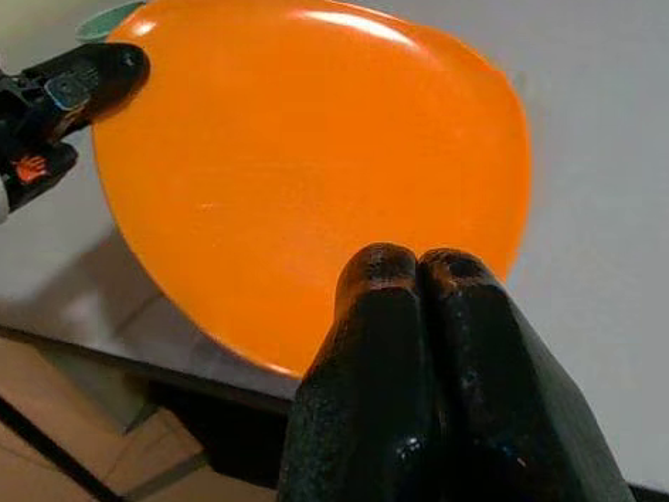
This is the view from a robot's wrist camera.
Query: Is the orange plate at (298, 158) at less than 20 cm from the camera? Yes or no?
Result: No.
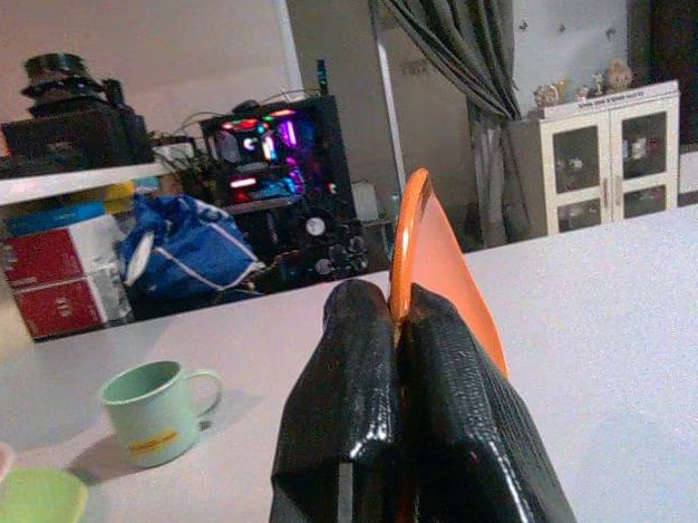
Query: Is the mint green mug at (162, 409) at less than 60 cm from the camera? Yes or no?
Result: Yes.
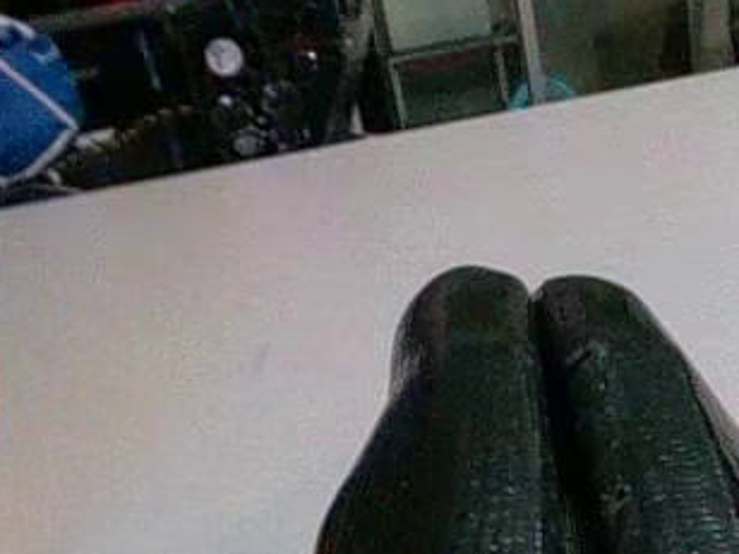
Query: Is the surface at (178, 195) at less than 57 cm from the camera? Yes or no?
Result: No.
